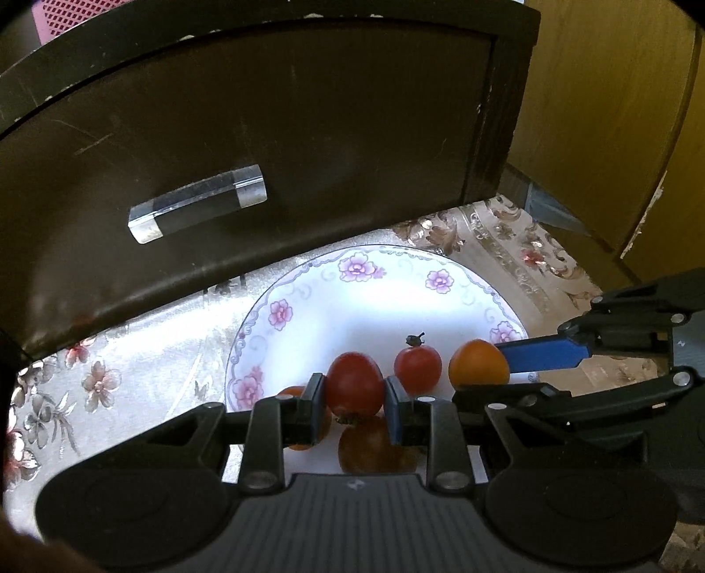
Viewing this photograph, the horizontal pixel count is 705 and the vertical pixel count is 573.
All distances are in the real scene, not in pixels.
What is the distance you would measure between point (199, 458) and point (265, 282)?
0.625ft

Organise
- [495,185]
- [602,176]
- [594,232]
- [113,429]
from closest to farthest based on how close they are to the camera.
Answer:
[113,429] → [495,185] → [602,176] → [594,232]

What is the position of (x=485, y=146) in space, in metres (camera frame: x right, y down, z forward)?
(0.118, -0.143, 0.253)

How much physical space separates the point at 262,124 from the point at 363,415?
173 mm

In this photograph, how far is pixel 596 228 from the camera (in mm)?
581

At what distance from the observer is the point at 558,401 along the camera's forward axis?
0.10 meters

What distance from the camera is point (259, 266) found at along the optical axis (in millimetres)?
252

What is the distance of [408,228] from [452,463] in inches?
9.34

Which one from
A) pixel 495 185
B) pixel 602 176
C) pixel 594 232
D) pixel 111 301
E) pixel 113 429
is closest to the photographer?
pixel 113 429

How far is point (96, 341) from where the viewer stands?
0.21 metres

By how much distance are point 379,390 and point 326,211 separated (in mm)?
153

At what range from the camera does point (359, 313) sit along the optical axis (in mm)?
227

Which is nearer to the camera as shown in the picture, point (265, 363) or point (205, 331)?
point (265, 363)

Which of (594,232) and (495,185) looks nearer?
(495,185)

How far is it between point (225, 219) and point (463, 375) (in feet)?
0.60

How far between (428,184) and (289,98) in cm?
14.3

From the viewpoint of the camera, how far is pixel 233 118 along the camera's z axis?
0.16m

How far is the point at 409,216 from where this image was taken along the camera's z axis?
0.28m

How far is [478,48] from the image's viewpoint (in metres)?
0.17

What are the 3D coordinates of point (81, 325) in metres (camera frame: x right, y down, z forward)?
(-0.232, 0.017, 0.207)

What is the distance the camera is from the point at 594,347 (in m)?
0.12

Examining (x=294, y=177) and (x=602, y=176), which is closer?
(x=294, y=177)

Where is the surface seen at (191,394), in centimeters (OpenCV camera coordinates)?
(-11.2, 6.1, 20.0)
